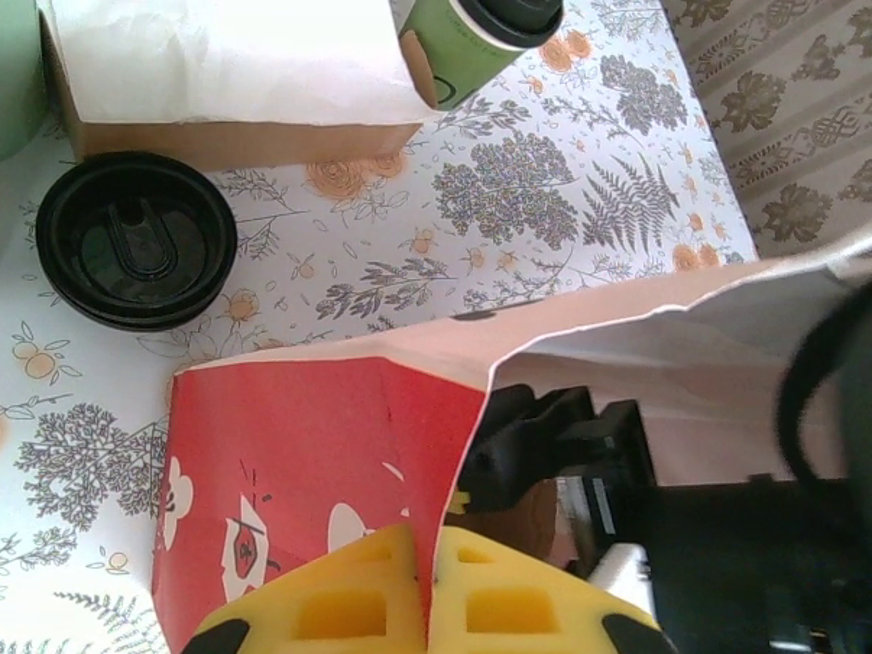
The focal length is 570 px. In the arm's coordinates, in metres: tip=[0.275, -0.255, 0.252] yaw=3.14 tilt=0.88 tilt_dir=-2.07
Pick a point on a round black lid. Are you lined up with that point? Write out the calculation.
Round black lid: at (135, 239)
Spot straight below the gripper: (197, 533)
Offset right in the image ≈ -0.048 m
Offset up in the image ≈ 0.146 m
Image right, in the arm's axes = (cos(yaw), sin(yaw)) = (cos(3.14), sin(3.14)) = (-1.000, 0.002)
Image up, in the arm's axes = (-sin(yaw), cos(yaw)) = (-0.002, -1.000)
Move = offset right × image right + offset up × image up = -0.048 × (-1.000, 0.002) + 0.146 × (-0.002, -1.000) = (0.048, -0.146) m
New position = tip + move = (0.275, -0.255) + (0.048, -0.146) = (0.323, -0.401) m
Distance to move = √(0.048² + (-0.146)²) = 0.154 m
Lined up (within 0.02 m)? 0.154 ≥ 0.02, so no
